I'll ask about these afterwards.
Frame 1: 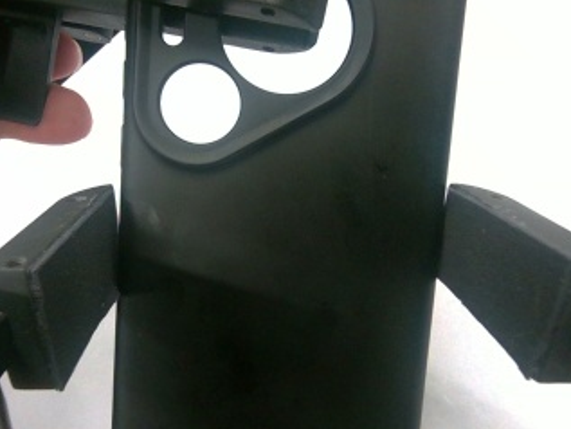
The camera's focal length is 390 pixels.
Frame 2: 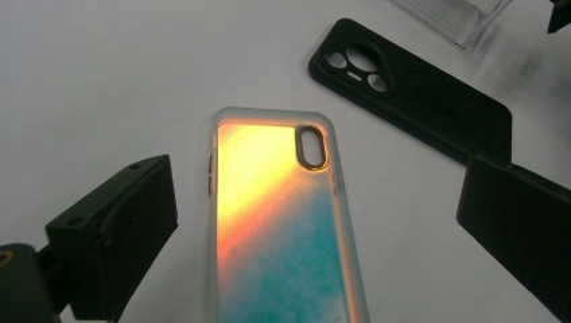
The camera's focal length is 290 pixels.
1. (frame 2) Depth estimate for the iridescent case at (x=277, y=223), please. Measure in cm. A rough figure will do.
16 centimeters
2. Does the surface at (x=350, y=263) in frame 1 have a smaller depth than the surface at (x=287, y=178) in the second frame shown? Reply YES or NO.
YES
